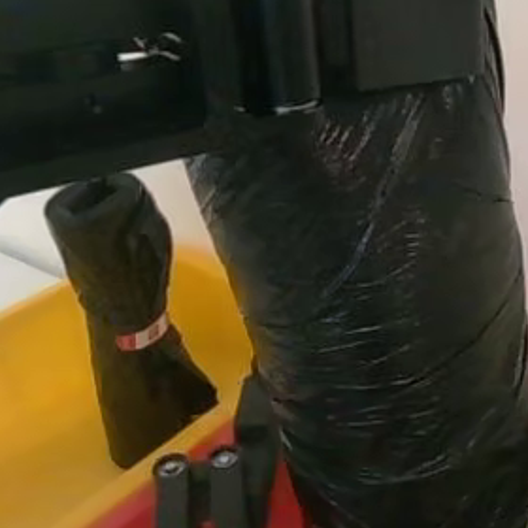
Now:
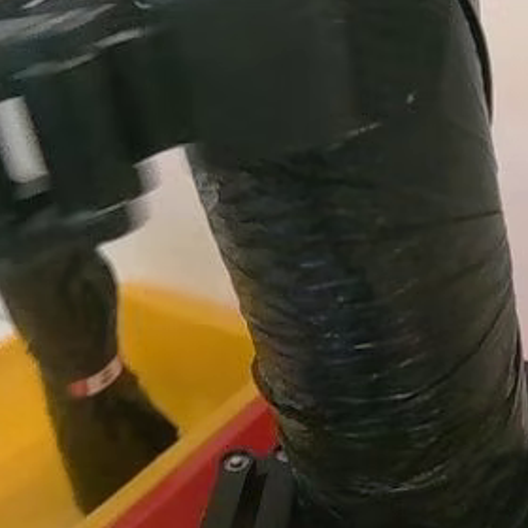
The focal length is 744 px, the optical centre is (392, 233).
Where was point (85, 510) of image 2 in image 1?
[122, 466]
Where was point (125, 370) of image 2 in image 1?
[170, 328]
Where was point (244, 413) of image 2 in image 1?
hidden
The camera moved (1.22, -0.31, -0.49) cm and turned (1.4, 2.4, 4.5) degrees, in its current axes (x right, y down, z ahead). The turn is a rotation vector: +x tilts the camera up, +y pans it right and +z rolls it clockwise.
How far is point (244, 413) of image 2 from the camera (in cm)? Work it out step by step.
Same point in image 1: hidden, so can't triangulate
Depth ~ 35.8 cm
